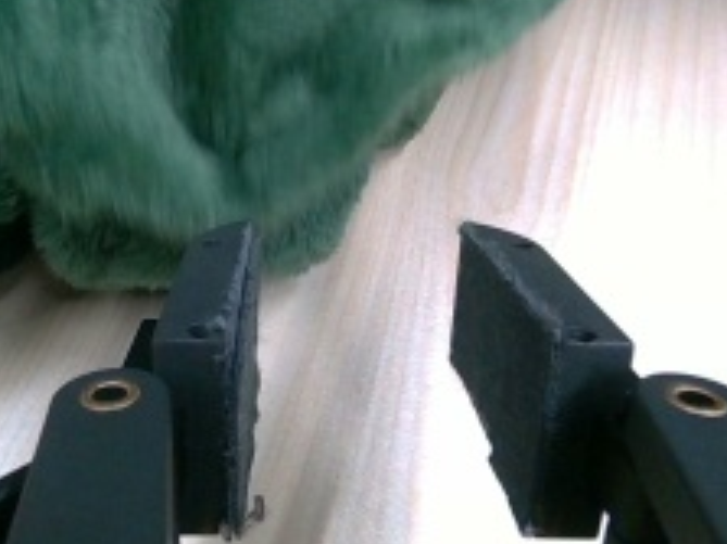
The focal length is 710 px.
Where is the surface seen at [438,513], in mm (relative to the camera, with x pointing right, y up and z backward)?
(14, -47, -143)

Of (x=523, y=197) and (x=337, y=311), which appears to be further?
(x=523, y=197)

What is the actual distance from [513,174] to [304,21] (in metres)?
0.086

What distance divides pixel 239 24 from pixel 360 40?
21 millimetres

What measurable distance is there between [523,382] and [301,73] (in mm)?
71

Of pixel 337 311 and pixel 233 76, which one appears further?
pixel 337 311

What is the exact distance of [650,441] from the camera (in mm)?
69

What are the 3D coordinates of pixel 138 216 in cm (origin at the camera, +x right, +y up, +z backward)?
(-4.2, 1.0, -12.8)

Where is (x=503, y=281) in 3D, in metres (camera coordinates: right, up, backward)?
(0.017, -0.001, -0.088)

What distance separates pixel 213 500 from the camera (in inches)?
3.04

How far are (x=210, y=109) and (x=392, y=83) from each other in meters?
0.033

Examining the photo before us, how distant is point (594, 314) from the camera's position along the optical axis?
0.080 meters

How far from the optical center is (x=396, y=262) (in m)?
0.169

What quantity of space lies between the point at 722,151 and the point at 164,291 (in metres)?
0.158

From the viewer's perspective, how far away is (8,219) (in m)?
0.136

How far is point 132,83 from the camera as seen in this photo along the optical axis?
0.383 feet

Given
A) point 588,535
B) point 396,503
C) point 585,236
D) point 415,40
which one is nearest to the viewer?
point 588,535

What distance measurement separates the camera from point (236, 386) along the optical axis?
0.256 feet

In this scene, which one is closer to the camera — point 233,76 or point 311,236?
point 233,76

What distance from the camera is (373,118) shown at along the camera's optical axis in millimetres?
128

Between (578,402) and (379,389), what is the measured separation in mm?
80

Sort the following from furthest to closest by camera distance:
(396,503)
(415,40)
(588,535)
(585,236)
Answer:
(585,236), (396,503), (415,40), (588,535)

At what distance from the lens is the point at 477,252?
0.318 feet
